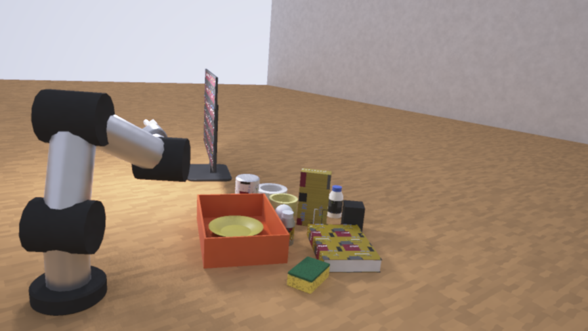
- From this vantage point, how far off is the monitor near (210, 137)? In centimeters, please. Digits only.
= 153.6
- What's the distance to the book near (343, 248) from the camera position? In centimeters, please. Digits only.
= 104.6
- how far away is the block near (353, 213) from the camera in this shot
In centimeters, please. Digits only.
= 120.2
